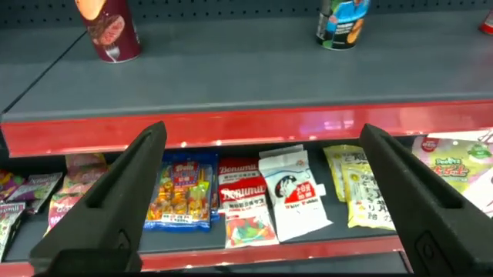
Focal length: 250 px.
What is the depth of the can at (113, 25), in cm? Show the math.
Real size ~ 6.3 cm
Endpoints: (89, 35), (131, 19)
Size in the image = sqrt((131 - 89)**2 + (35 - 19)**2) = 45 px
Distance = focal length * real size / size in the image = 250 * 6.3 / 45 = 35.0 cm
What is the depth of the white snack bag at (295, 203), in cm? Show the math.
Real size ~ 20.8 cm
Endpoints: (279, 155), (306, 233)
Size in the image = sqrt((306 - 279)**2 + (233 - 155)**2) = 83 px
Distance = focal length * real size / size in the image = 250 * 20.8 / 83 = 62.7 cm
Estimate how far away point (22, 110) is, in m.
0.297
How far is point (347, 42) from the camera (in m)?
0.385
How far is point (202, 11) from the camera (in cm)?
49.3
